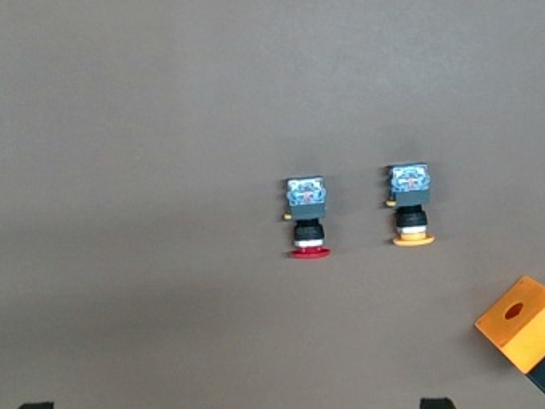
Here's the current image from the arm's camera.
What's the depth of the point at (381,222) in this frame? Roughly is fine.
Answer: About 61 cm.
From the camera, how far is the point at (53,297)? Roughly is fine.
Answer: About 62 cm.
Depth reading at the point at (155,50)? Roughly is fine.
Answer: About 58 cm.
Tell me how far into the scene the point at (339,63) sits, measured from the camera. Roughly is fine.
Answer: About 59 cm.
Looking at this photo, what's the depth of the point at (349,224)? Roughly is fine.
Answer: About 61 cm.
is the point at (443,326) closer than 30 cm to the camera
(yes/no)
Answer: No.
Tell me how far into the scene the point at (515,37) sits, measured from the camera. Roughly is fine.
Answer: About 58 cm.
